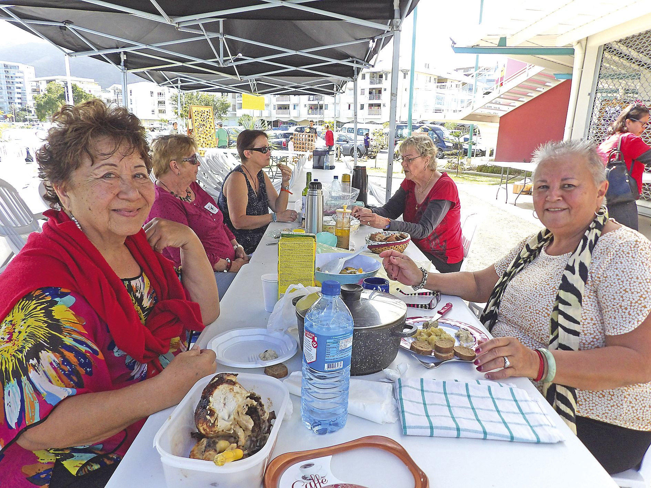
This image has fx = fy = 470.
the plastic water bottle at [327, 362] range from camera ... 0.915 meters
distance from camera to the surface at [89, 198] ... 1.219 meters
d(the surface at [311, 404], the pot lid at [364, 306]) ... 0.254 meters
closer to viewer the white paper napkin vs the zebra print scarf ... the white paper napkin
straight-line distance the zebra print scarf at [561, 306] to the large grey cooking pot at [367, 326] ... 0.672 meters
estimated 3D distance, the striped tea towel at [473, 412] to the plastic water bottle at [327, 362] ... 0.352 meters
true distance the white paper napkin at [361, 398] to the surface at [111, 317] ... 0.606 meters
